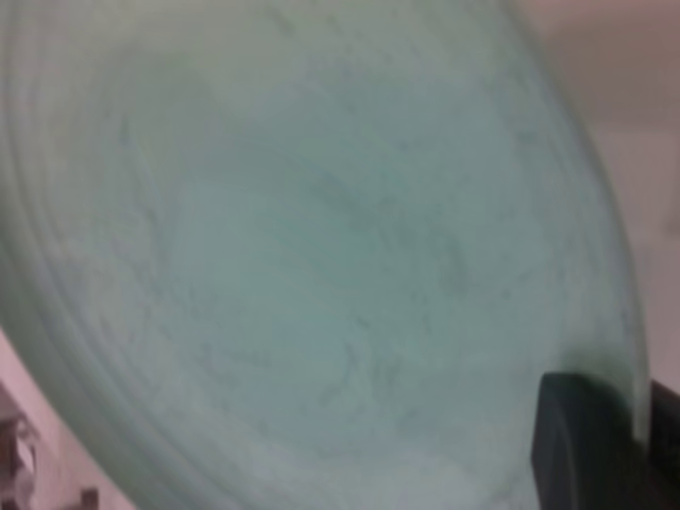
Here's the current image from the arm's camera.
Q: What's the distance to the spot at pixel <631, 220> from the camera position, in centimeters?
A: Approx. 17.2 cm
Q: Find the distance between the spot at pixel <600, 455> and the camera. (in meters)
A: Approx. 0.095 m
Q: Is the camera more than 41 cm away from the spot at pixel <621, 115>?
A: No
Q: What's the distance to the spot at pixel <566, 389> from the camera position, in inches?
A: Approx. 4.5 in
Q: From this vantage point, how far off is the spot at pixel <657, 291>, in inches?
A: Approx. 6.7 in
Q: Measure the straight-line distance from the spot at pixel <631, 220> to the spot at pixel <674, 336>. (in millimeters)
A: Approx. 32 mm
